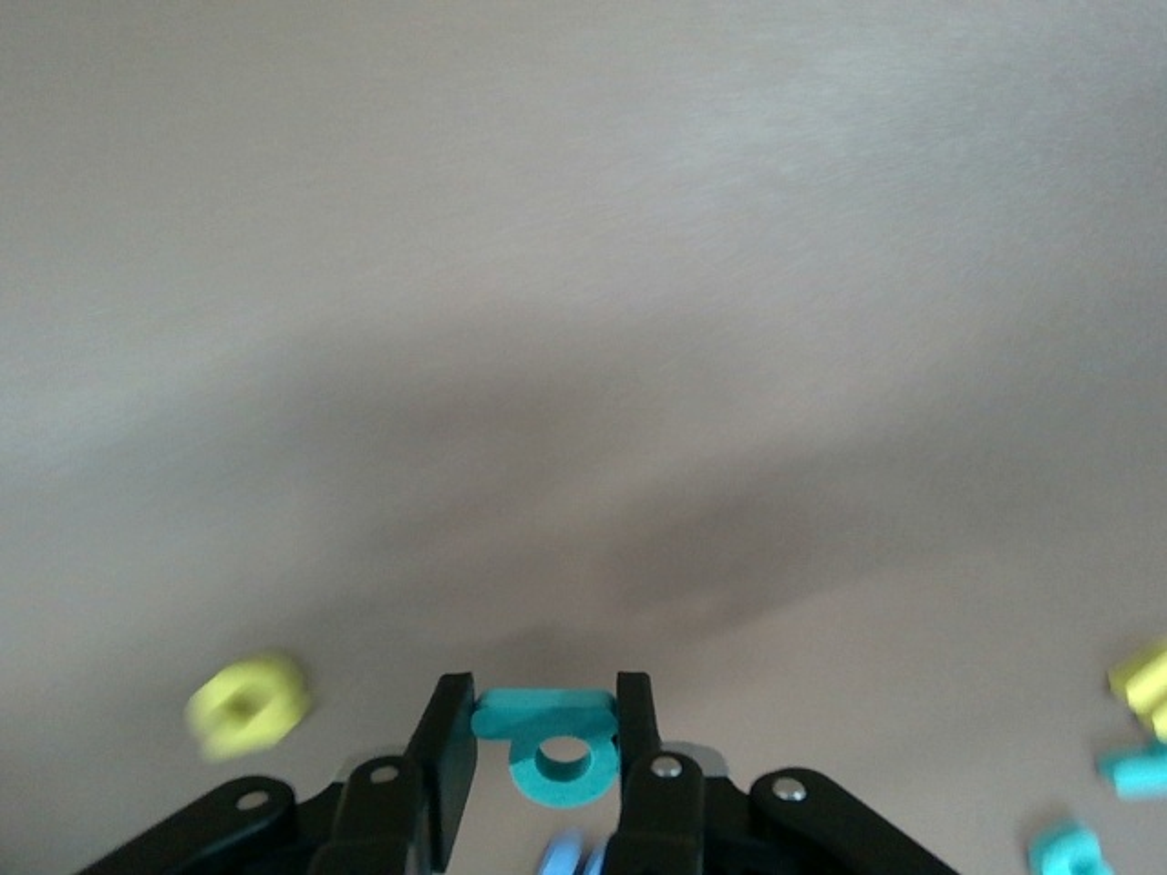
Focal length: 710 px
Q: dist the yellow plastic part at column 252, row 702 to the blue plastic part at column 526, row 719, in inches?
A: 4.3 inches
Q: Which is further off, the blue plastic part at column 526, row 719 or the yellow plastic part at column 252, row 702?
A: the yellow plastic part
